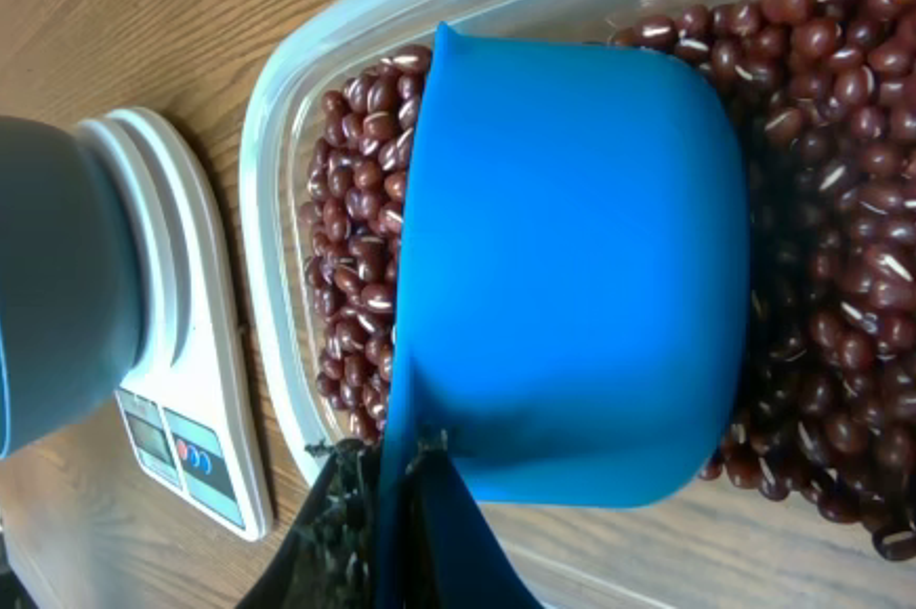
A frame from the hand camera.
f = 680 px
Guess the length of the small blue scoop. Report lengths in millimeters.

Maybe 71 millimeters.

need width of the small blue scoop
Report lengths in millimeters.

Somewhere near 50 millimeters.

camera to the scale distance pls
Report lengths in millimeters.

Approximately 344 millimeters.

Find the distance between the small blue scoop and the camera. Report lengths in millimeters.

Around 92 millimeters.

